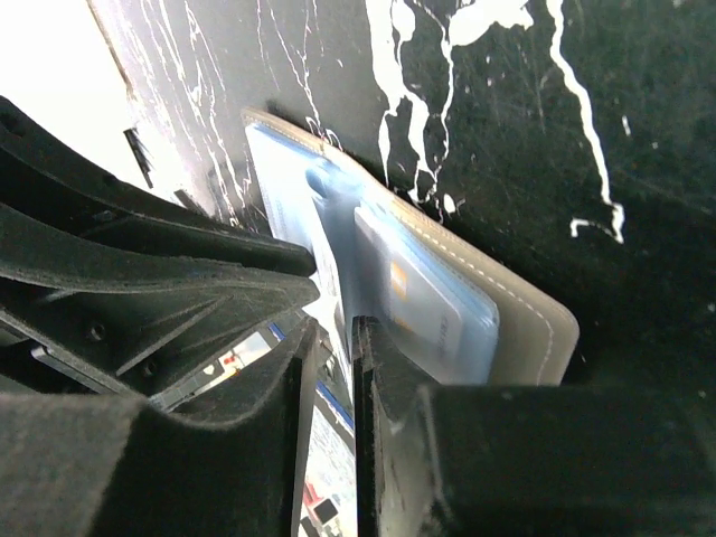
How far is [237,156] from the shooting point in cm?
24.4

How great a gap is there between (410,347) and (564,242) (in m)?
0.067

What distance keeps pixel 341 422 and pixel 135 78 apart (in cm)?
35.2

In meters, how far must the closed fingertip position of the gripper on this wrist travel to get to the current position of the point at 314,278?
0.042

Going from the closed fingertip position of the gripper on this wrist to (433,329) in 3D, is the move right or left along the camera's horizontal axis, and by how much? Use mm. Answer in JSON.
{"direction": "right", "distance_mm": 29}

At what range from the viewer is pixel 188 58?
23.8cm

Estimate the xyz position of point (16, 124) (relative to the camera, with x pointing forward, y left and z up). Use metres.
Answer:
(0.135, 0.107, 0.046)

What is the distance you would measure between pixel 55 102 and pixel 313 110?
574 mm

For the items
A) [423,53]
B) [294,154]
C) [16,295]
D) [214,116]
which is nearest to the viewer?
[423,53]

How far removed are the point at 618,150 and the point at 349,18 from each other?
2.95 inches

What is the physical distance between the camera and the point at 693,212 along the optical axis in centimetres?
6.5

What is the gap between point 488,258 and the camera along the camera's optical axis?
0.104 meters

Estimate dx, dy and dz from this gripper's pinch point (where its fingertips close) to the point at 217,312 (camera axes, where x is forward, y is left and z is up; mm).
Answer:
(16, 45, 2)

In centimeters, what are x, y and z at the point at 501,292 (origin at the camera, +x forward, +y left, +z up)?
(10.3, -3.3, -0.5)

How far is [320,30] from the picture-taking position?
123 mm

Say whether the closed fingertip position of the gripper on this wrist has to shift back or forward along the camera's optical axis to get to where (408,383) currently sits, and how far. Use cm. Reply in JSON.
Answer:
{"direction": "back", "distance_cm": 6.4}

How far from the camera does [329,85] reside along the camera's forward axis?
13.2 centimetres

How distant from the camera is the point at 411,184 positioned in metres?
0.121

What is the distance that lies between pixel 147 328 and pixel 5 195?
0.196ft

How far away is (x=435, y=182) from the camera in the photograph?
0.112 m

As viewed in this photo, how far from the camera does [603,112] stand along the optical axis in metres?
0.069

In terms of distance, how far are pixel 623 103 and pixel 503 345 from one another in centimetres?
6.1

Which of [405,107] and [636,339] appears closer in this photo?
[636,339]

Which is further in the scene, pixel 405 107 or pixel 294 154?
pixel 294 154

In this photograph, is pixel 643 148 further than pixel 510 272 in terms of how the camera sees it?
No

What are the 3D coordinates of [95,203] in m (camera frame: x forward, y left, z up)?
(0.144, 0.087, 0.023)

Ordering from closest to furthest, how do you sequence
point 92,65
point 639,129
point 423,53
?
point 639,129
point 423,53
point 92,65
